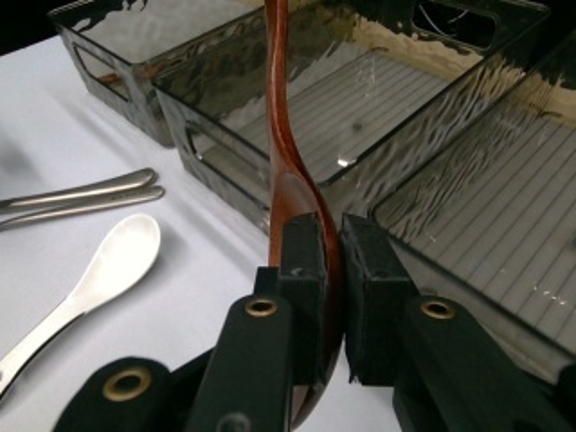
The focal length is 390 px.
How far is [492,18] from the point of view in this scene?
32.2 centimetres

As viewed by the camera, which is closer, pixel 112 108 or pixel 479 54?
pixel 479 54

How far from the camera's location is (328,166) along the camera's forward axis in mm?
300

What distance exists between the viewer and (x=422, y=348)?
63 millimetres

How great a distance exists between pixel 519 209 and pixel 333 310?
0.227m

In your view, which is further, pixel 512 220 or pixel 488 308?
pixel 512 220

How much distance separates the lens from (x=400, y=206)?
189 mm

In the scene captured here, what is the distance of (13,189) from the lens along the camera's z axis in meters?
0.309

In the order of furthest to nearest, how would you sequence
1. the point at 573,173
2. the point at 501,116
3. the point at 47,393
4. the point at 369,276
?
the point at 573,173 > the point at 501,116 > the point at 47,393 > the point at 369,276

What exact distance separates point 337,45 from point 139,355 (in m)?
0.316

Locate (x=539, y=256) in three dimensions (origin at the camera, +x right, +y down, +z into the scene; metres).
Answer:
(0.152, 0.025, 0.236)

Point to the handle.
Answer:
(278, 108)

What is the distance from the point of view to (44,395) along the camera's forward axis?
202mm

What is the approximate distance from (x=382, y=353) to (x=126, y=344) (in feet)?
0.602

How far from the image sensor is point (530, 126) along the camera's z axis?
0.317 meters

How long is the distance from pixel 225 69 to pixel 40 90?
24.2cm

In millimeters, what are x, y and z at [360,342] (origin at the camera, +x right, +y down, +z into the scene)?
(14, 25, 76)

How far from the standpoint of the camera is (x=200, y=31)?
46.0cm
